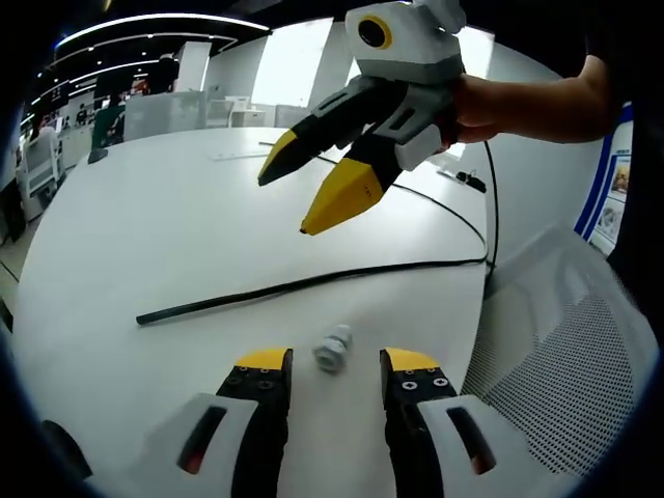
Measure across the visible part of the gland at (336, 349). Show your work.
Physical span ~ 2.0 cm
Endpoints: (323, 337), (346, 358)
Span in pixels = sqrt((346 - 323)**2 + (358 - 337)**2) = 31 px
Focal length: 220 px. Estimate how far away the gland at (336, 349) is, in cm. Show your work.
Distance = focal length * physical span / span in pixels = 220 * 2.0 / 31 = 14.2 cm
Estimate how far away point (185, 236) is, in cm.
20.7
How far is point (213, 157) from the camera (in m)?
0.46
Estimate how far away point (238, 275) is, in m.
0.19
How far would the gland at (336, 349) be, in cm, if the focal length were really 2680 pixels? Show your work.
Distance = focal length * physical span / span in pixels = 2680 * 2.0 / 31 = 172.9 cm
